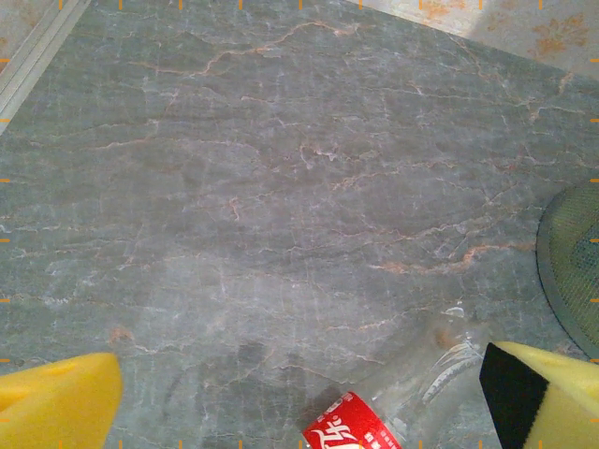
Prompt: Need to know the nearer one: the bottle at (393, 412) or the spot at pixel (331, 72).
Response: the bottle at (393, 412)

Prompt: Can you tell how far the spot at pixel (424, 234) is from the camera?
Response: 351 mm

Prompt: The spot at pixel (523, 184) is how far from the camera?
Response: 385 mm

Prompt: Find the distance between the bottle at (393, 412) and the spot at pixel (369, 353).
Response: 49 mm

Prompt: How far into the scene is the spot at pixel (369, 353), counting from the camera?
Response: 309 mm

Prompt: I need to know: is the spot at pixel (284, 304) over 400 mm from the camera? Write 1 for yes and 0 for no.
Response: 0

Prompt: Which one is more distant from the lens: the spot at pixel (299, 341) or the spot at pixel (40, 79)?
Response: the spot at pixel (40, 79)

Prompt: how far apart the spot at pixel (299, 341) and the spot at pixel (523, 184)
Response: 286 mm

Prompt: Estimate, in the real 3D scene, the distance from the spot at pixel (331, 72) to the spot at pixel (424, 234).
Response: 202 mm

